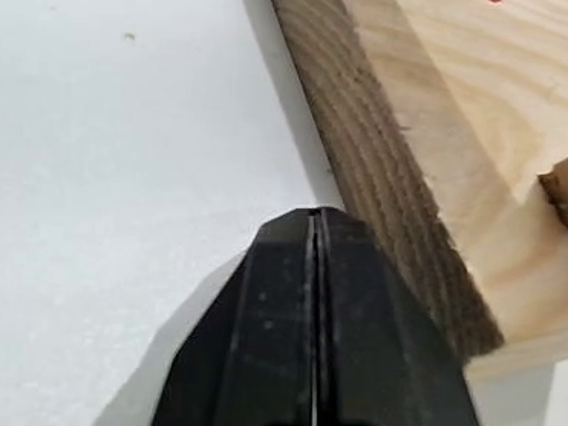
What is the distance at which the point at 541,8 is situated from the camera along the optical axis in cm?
16.6

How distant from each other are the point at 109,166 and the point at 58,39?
0.121 ft

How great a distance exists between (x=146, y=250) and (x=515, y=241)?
71 mm

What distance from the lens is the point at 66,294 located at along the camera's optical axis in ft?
0.275

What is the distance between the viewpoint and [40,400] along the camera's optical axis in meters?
0.075

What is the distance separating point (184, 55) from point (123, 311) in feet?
0.229

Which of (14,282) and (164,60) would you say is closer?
(14,282)

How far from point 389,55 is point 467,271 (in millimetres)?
58

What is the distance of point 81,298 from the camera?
0.276 feet

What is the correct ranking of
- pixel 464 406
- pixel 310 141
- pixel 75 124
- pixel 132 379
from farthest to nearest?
pixel 310 141, pixel 75 124, pixel 132 379, pixel 464 406

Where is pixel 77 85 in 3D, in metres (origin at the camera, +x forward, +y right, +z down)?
(0.107, -0.046, -0.028)

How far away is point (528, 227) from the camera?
0.291 ft

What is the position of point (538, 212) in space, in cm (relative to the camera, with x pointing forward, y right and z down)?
(9.3, 5.3, 0.0)

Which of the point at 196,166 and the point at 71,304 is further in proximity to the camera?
the point at 196,166

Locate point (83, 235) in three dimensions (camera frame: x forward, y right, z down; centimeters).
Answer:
(9.0, -3.7, 0.4)

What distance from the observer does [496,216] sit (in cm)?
8.8

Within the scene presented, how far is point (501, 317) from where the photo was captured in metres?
0.075

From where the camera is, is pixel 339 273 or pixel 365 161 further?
pixel 365 161

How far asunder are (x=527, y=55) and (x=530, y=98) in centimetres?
2.4

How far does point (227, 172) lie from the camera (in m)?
0.108

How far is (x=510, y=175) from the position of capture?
97 millimetres

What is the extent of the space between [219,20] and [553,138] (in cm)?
9.8

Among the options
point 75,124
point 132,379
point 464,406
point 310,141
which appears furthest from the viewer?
point 310,141
